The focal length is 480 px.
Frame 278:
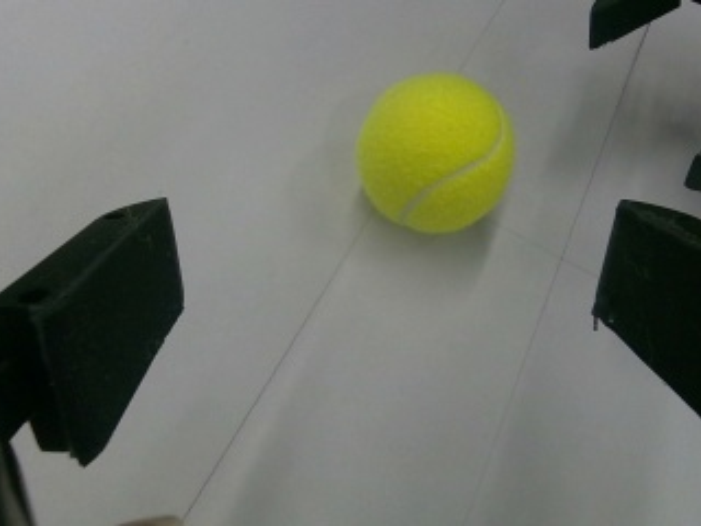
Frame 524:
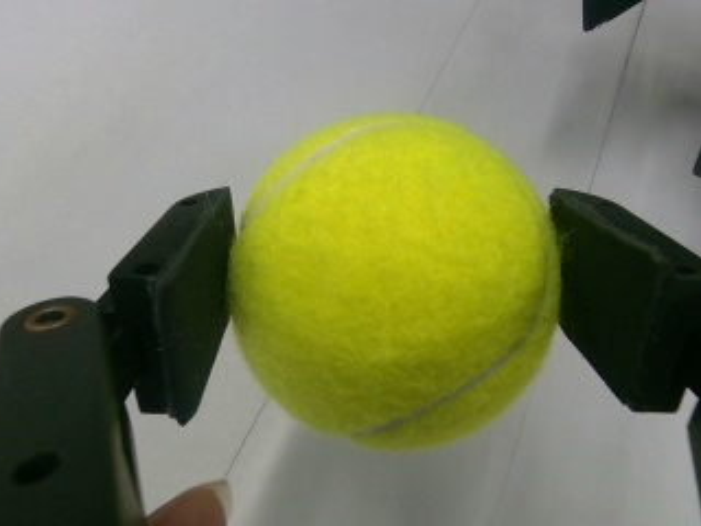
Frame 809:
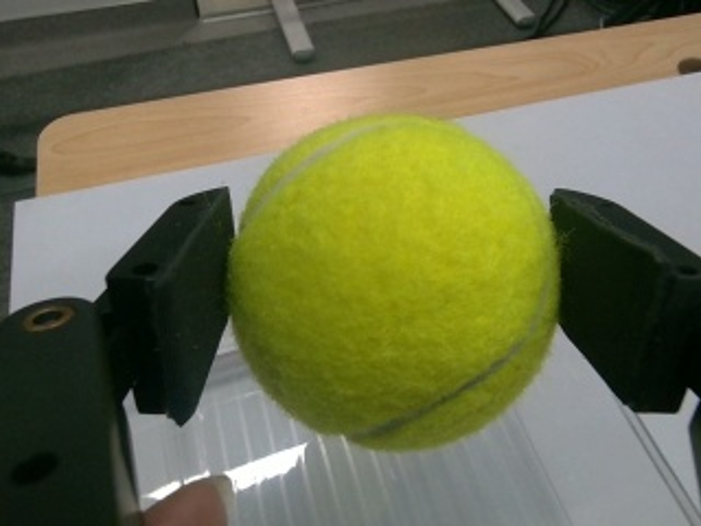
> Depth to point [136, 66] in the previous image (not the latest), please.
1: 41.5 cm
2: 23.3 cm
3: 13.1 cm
2: 23.3 cm
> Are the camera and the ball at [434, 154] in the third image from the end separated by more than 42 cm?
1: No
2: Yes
1: No
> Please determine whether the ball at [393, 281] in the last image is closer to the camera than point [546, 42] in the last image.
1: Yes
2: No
1: Yes
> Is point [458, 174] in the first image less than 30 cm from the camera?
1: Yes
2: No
1: Yes
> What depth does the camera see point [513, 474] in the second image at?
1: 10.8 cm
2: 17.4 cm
2: 17.4 cm
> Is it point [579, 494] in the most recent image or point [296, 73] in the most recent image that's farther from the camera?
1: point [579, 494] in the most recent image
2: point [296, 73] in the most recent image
2: point [296, 73] in the most recent image
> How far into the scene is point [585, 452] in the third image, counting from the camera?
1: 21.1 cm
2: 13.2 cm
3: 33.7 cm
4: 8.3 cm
1: 21.1 cm
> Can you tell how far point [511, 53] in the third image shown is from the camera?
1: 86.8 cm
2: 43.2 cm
2: 43.2 cm
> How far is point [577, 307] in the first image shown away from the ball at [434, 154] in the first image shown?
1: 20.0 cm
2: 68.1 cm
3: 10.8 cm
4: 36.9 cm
3: 10.8 cm
